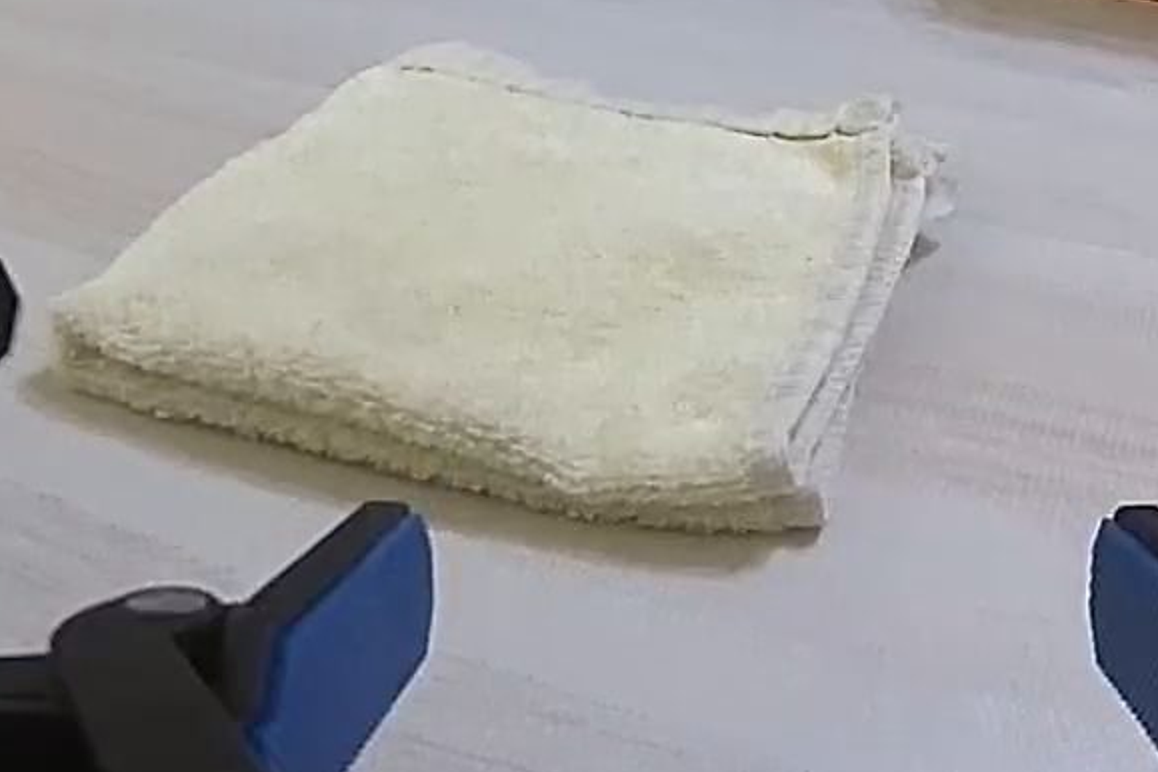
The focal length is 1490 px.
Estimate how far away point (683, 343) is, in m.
0.264
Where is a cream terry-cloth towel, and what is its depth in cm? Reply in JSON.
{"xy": [477, 273], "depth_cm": 27.7}
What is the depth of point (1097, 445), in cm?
27.0
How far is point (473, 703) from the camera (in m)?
0.207
